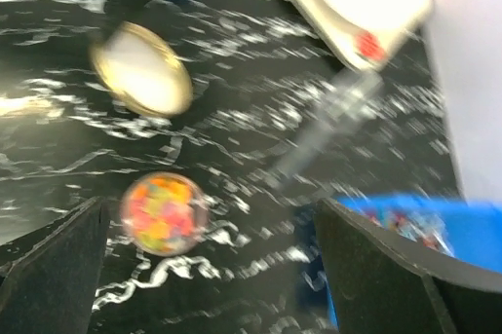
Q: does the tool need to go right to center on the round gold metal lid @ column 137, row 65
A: no
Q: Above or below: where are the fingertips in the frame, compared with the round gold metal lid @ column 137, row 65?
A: below
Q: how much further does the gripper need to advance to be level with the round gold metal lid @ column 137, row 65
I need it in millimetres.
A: 171 millimetres
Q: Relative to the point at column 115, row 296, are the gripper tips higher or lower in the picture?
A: higher
